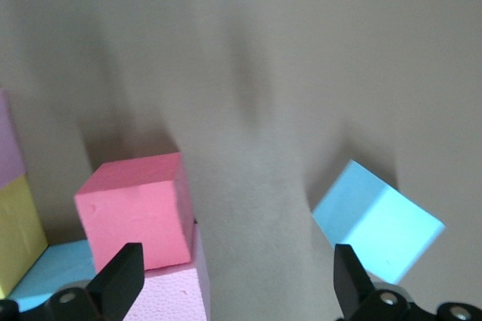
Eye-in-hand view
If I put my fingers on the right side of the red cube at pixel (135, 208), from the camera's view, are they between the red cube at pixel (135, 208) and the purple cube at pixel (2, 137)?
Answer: no
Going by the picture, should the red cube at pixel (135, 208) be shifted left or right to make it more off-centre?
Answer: left
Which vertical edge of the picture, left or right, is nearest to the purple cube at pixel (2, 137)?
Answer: left
